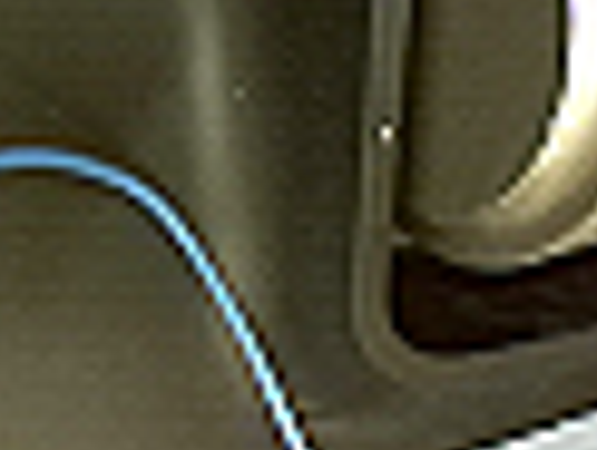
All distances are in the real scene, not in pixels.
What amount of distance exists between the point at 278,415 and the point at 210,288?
0.146 ft

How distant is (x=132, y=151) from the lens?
22.4 cm

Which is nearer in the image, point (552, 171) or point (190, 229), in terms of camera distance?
point (552, 171)

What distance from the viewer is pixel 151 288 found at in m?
0.235

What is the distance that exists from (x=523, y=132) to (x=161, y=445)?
0.130m

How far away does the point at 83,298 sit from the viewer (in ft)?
0.736

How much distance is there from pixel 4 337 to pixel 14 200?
1.40 inches

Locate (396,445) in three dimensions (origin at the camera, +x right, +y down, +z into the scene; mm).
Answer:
(31, 72, 293)

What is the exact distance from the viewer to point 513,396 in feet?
1.040

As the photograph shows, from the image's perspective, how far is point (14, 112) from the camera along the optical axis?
205 millimetres

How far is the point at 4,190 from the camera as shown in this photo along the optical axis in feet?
0.678

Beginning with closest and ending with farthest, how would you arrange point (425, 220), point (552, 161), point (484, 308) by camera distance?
point (552, 161) → point (425, 220) → point (484, 308)

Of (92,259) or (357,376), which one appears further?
(357,376)

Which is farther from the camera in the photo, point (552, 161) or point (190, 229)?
point (190, 229)

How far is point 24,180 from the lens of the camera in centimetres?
20.9

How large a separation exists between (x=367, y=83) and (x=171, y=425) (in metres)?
0.110

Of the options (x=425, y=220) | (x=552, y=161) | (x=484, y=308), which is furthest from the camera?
(x=484, y=308)

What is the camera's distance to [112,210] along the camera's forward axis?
0.733 ft

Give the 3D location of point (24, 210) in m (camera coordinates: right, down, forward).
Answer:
(-0.068, -0.004, 0.211)

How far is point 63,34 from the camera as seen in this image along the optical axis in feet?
0.677

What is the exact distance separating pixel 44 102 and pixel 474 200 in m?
0.105

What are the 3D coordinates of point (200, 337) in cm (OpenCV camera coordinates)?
(-2.8, 3.2, 24.6)

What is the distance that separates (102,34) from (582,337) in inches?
6.93
